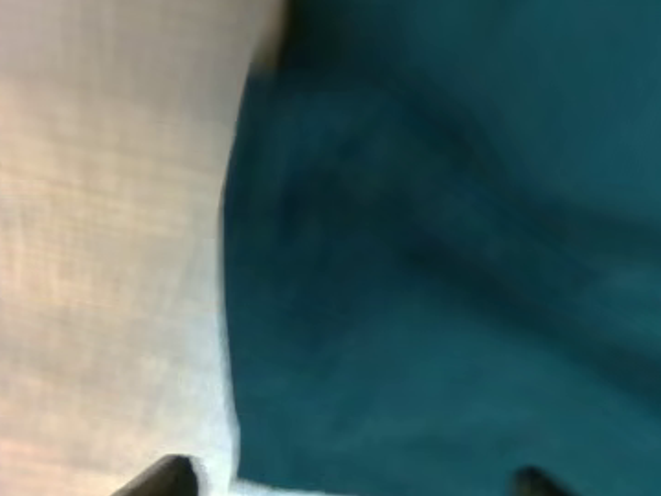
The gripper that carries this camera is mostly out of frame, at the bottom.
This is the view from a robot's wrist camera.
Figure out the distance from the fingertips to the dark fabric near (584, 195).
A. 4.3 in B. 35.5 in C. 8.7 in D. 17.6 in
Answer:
A
